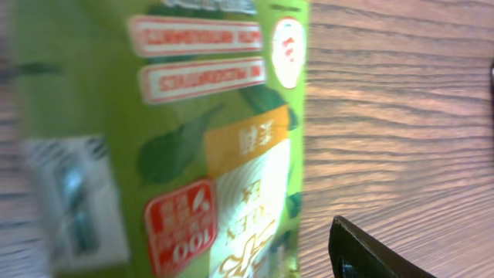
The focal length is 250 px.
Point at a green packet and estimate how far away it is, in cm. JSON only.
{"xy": [160, 82], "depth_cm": 7.1}
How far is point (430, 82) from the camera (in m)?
0.146
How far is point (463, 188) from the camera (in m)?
0.196
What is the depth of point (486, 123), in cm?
18.7
